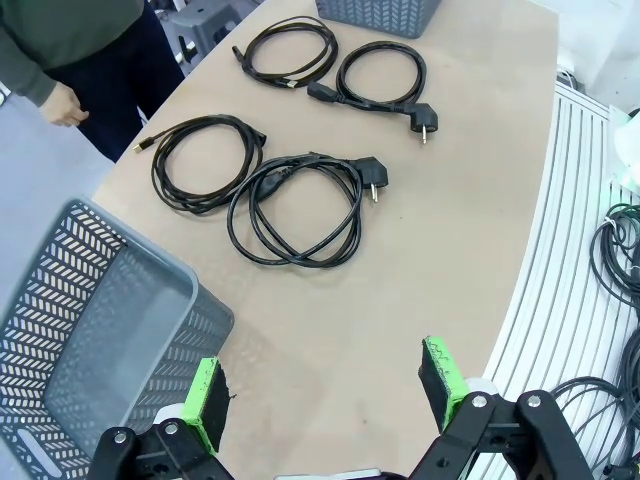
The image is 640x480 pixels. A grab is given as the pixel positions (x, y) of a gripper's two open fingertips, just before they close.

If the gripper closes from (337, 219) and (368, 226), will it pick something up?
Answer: Yes

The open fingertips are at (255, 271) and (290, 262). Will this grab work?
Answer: No

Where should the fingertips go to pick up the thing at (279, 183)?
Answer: [[246, 230], [279, 220]]

